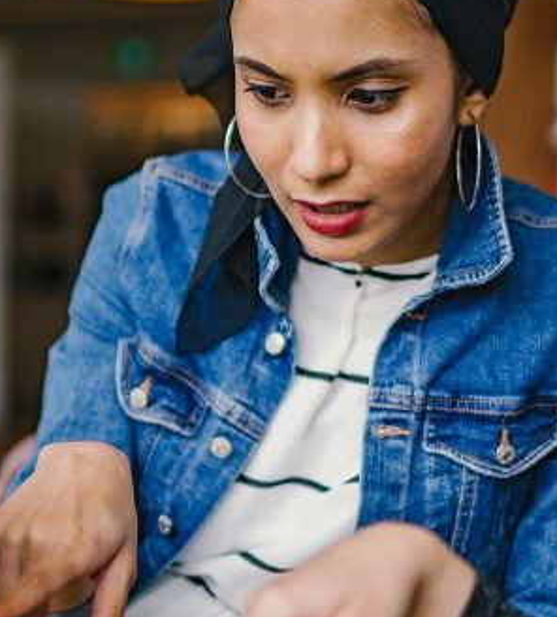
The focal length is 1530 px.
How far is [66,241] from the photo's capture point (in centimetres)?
1157

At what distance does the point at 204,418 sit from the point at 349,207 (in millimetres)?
271

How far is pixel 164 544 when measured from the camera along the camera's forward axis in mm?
1389

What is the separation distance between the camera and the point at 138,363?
143 cm

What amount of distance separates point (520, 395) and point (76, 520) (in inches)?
15.4

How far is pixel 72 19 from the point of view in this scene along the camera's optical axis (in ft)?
37.7

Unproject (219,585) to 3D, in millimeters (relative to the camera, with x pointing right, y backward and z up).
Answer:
(-53, -1383, -250)

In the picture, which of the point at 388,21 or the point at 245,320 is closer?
the point at 388,21

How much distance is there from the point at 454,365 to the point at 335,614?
55 centimetres

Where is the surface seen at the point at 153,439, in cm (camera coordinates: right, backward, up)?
(-11, -141, -12)

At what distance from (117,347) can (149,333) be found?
0.03 meters

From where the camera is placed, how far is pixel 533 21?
12.7 ft

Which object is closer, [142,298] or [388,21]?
[388,21]

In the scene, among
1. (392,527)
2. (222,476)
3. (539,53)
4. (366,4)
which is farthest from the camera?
(539,53)

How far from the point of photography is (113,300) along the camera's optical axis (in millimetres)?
1476

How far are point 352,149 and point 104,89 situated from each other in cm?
1064

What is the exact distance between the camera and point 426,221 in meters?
1.39

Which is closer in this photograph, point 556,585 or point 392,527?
point 392,527

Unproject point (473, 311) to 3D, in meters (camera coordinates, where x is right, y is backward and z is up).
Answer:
(0.17, -1.34, 0.00)

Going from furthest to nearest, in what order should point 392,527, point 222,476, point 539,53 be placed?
point 539,53 → point 222,476 → point 392,527

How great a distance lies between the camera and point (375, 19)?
116 centimetres

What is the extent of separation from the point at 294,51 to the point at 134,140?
10545mm

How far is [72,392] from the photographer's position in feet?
4.71
